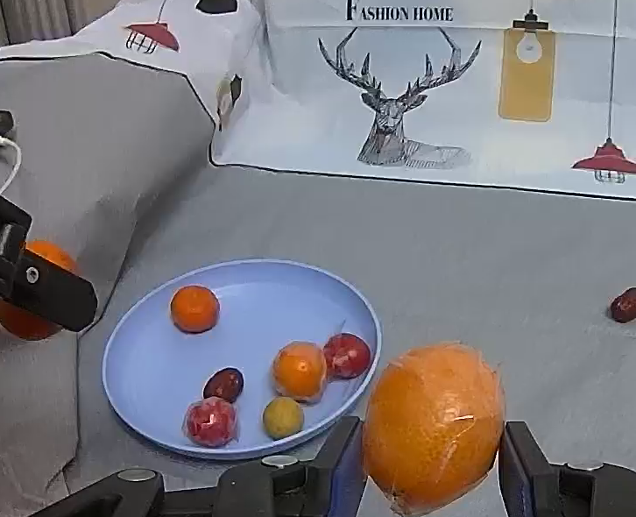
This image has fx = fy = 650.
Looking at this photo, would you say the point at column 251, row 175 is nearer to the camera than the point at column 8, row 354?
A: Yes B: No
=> B
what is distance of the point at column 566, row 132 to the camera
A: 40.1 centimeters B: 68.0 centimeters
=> B
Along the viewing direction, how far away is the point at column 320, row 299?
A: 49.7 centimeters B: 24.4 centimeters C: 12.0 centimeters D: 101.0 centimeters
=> A
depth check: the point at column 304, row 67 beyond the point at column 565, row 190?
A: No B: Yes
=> B
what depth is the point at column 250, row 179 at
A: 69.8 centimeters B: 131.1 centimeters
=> A
